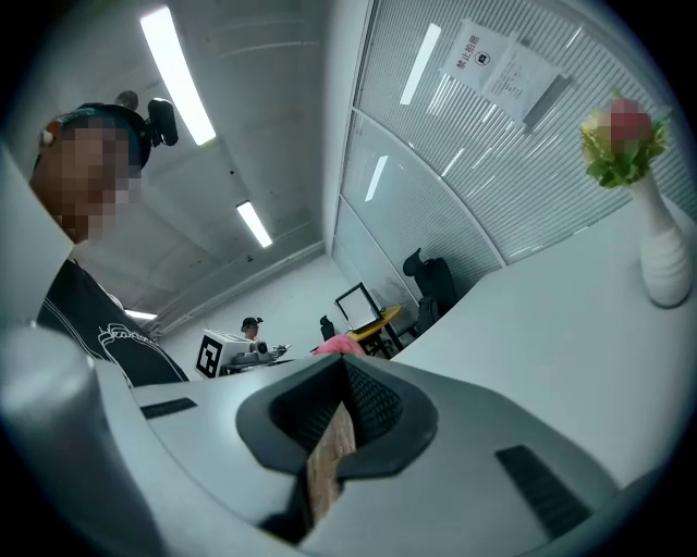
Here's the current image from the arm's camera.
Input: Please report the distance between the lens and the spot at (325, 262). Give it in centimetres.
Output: 472.2 cm
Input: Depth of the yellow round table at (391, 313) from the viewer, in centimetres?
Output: 196.5 cm
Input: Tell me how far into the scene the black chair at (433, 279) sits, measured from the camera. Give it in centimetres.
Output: 120.1 cm
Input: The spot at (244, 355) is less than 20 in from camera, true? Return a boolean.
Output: true
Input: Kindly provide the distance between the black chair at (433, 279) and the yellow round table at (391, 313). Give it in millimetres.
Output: 898 mm
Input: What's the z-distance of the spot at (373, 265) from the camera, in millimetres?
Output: 2534 mm
